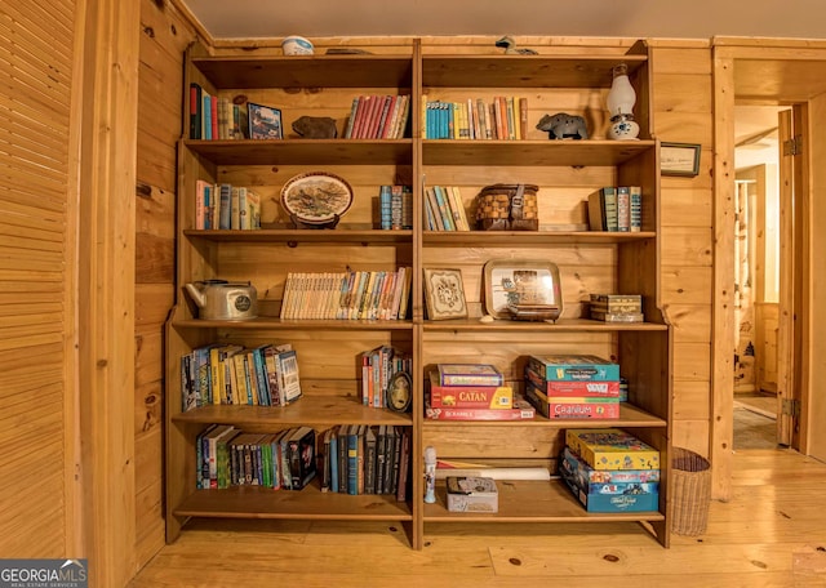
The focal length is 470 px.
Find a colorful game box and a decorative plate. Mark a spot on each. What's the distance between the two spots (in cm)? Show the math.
Colorful game box: at (605, 475), depth ≈ 157.2 cm
Decorative plate: at (316, 197), depth ≈ 168.8 cm
Gap in the image plane ≈ 138.3 cm
Depth gap = 168.8 - 157.2 = 11.6 cm
Straight-line distance = sqrt(gap in the image plane^2 + depth gap^2) = sqrt(138.3^2 + 11.6^2) = 138.8 cm
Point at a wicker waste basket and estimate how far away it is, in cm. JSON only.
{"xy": [689, 493], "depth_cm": 160.1}
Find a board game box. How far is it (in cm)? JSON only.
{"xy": [572, 405], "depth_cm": 158.7}
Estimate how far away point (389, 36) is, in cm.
185.1
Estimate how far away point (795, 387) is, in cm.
225.8
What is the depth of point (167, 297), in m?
1.580
